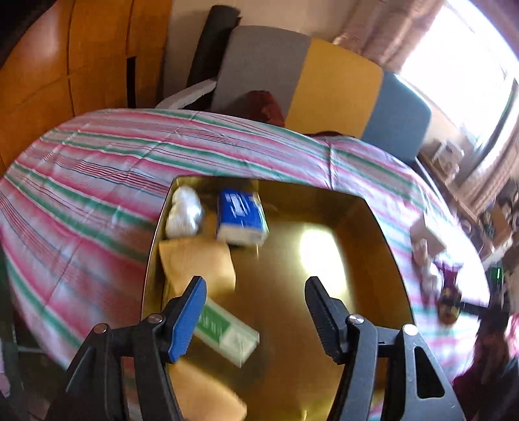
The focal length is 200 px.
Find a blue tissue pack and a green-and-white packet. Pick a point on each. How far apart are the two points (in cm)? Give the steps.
Blue tissue pack: at (242, 217), depth ≈ 21.7 cm
Green-and-white packet: at (227, 330), depth ≈ 15.3 cm
Gap across the image ≈ 9.9 cm
Depth gap = 21.7 - 15.3 = 6.4 cm
Straight-line distance = sqrt(gap across the image^2 + depth gap^2) = sqrt(9.9^2 + 6.4^2) = 11.8 cm
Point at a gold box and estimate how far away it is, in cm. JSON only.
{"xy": [373, 246], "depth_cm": 24.7}
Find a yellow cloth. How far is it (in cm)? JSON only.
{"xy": [199, 264], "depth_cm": 18.3}
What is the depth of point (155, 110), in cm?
43.7
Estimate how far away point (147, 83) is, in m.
0.83
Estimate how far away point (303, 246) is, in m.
0.27
